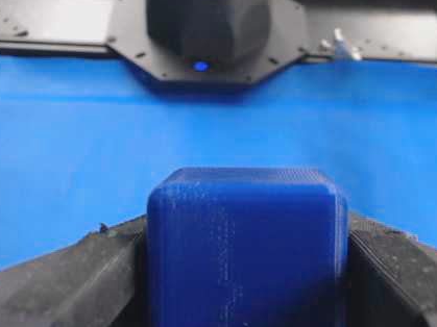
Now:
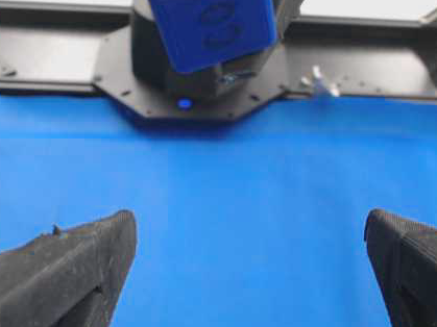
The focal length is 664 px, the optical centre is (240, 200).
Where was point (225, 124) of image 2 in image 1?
[243, 88]
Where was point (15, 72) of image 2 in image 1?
[26, 32]
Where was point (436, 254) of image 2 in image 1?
on the gripper
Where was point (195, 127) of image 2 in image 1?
[212, 91]
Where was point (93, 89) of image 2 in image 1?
[107, 50]
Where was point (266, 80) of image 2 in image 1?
[285, 43]
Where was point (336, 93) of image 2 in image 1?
[357, 57]
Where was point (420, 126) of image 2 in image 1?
out of view
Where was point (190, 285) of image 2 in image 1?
hidden
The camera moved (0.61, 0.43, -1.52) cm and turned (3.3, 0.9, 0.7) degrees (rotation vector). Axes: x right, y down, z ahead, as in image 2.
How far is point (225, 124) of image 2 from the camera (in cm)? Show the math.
Match in image 1: (243, 88)
Lens distortion: small
Corrected for the turn = (243, 88) rotated by (-3.3, -0.9, -0.7) degrees = (231, 127)
Shift in x = 231 − 225 = 6 px, too small to triangulate
Estimated depth ≈ 65.6 cm
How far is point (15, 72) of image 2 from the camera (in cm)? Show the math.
Match in image 1: (26, 32)
Lens distortion: small
Corrected for the turn = (26, 32) rotated by (-3.3, -0.9, -0.7) degrees = (15, 74)
Shift in y = 74 − 72 = 2 px, too small to triangulate
Estimated depth ≈ 71.5 cm
